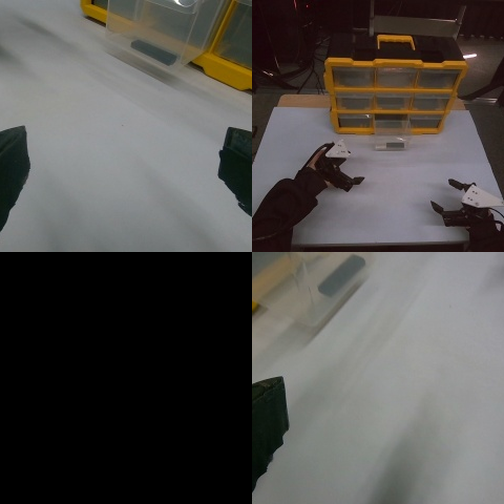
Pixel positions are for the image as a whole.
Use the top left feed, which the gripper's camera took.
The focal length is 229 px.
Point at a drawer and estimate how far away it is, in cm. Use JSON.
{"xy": [162, 27], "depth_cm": 25.3}
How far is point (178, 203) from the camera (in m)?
0.172
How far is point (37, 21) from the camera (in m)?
0.401
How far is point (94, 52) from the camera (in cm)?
33.7
